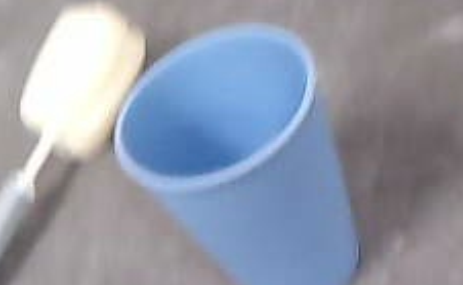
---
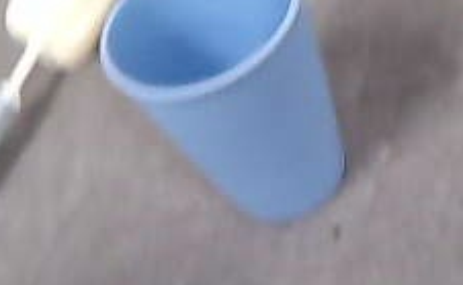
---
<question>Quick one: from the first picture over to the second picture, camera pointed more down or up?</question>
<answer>Down</answer>
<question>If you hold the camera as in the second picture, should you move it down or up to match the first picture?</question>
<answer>Up</answer>
